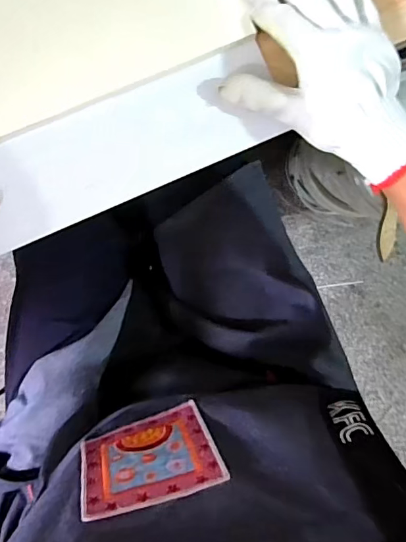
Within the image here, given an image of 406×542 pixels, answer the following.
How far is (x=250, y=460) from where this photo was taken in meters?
0.29

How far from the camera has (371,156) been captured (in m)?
0.31

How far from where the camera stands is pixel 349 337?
1.26 m

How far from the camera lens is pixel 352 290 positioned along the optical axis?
1224 mm

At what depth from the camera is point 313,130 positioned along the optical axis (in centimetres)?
31.8

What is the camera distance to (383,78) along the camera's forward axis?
0.30 metres

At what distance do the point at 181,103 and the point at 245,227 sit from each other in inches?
6.21

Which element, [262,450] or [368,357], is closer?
[262,450]

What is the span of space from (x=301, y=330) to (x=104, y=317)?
0.651 ft

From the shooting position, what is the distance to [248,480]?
0.901 feet

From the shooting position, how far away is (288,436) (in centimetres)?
30.1

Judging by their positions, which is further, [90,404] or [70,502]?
[90,404]

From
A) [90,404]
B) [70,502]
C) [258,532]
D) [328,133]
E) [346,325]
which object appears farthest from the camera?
[346,325]

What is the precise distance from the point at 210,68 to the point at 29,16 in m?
0.14

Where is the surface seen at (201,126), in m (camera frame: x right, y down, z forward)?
(-0.001, -0.111, 0.337)

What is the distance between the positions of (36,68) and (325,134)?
21.6 centimetres

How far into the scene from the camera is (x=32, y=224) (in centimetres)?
33.6

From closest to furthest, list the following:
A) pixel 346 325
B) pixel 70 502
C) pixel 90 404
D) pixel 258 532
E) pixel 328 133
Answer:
pixel 258 532
pixel 70 502
pixel 328 133
pixel 90 404
pixel 346 325

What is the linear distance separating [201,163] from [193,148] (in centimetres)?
1.3

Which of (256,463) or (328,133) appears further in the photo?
(328,133)

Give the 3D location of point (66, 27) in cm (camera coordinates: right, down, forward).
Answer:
(-10.1, -18.1, 32.0)

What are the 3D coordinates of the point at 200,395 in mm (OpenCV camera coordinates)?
(-2, 89, 354)

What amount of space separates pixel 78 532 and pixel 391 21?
1.305 ft
